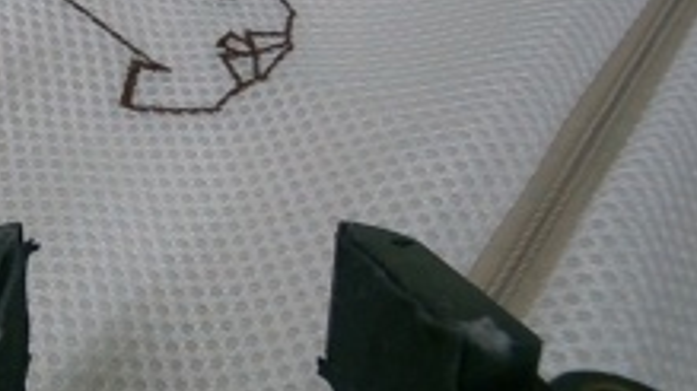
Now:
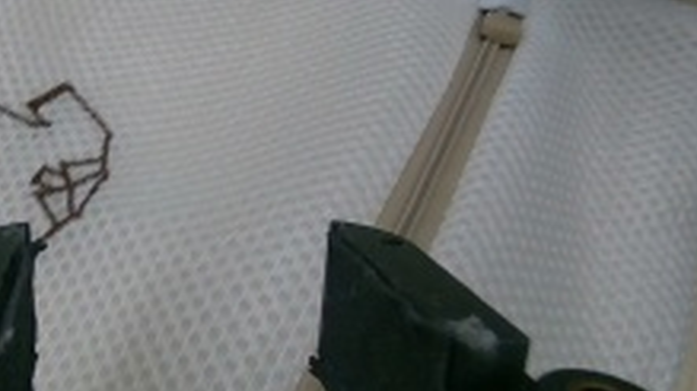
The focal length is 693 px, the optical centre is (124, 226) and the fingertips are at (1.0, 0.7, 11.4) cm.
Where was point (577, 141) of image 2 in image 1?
out of view
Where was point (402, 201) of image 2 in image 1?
[591, 110]
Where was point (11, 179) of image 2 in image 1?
[197, 39]
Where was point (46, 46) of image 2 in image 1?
out of view
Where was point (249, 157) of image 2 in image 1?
[433, 47]
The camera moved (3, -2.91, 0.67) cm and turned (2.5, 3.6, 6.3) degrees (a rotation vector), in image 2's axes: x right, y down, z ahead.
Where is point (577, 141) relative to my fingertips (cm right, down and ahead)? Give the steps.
Same point in image 1: out of view, so can't triangulate
Depth ≈ 19.6 cm
Right of the camera = (x - centre x) × depth / focal length = (577 - 124) × 19.6 / 693 = 12.8 cm
Down from the camera = (y - centre y) × depth / focal length = (141 - 226) × 19.6 / 693 = -2.4 cm
Offset = (right, down, depth) - fingertips = (12.8, -2.4, 19.6) - (1.0, 0.7, 11.4) = (11.8, -3.1, 8.2) cm
If I closed now, would that point be between the fingertips? no
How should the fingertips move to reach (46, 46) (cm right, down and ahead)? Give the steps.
Same point in image 1: out of view, so can't triangulate
Depth ≈ 21.3 cm
Right of the camera = (x - centre x) × depth / focal length = (46 - 124) × 21.3 / 693 = -2.4 cm
Down from the camera = (y - centre y) × depth / focal length = (46 - 226) × 21.3 / 693 = -5.5 cm
Offset = (right, down, depth) - fingertips = (-2.4, -5.5, 21.3) - (1.0, 0.7, 11.4) = (-3.4, -6.2, 9.9) cm
If I closed now, would that point be between the fingertips? no
